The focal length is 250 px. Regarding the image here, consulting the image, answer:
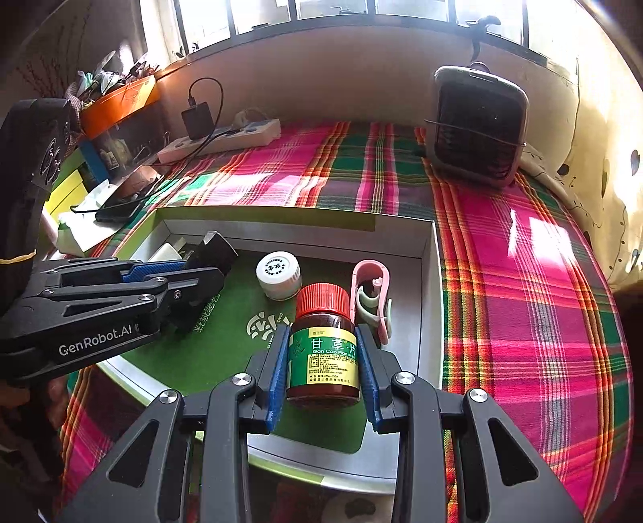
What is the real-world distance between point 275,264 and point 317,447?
10.8 cm

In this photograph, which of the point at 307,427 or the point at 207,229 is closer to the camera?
the point at 307,427

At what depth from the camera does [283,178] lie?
265mm

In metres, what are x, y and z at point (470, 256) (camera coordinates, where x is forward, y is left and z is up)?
(0.168, -0.118, 0.010)

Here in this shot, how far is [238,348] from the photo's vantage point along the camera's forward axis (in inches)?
5.44

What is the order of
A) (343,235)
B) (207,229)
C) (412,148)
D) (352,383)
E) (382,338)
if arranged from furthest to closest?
(412,148) → (207,229) → (343,235) → (382,338) → (352,383)

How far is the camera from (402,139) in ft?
1.078

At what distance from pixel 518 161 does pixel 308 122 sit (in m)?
0.370

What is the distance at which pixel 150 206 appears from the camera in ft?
0.903

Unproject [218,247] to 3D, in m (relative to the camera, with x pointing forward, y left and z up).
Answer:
(0.153, 0.067, 0.015)

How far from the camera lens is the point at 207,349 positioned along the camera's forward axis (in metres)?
0.139

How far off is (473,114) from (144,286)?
1.003 feet

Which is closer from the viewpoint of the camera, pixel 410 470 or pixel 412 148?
pixel 410 470

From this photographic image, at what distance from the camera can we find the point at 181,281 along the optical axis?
0.126 m

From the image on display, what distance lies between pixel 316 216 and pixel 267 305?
0.067 meters

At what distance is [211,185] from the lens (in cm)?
27.8

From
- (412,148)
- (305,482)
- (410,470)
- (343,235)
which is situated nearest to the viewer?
(410,470)

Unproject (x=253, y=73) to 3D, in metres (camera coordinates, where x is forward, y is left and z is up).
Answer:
(0.365, 0.132, 0.393)

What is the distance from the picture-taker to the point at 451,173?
0.244 metres

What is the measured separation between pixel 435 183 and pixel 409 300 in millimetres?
157

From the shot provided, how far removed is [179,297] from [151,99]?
2.024 feet

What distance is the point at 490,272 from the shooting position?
15.6 centimetres

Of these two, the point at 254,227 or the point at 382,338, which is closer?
the point at 382,338
